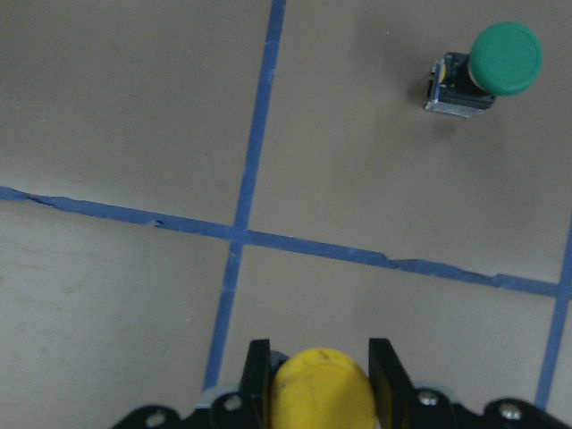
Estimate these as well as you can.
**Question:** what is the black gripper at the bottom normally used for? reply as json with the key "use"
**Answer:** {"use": "grasping and holding objects"}

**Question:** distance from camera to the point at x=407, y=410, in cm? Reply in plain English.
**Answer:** About 10.7 cm.

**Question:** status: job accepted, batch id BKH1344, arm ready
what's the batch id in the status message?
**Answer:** BKH1344

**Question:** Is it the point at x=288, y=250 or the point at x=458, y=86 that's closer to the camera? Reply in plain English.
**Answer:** It looks like the point at x=458, y=86 is nearer.

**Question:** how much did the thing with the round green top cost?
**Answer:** i can't tell its price from the photo.

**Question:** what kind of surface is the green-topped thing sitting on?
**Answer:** a flat greyish surface with blue lines

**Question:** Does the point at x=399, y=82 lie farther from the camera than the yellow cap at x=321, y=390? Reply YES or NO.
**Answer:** YES

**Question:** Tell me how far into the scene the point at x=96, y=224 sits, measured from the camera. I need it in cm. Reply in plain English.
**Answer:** 27.7 cm or so.

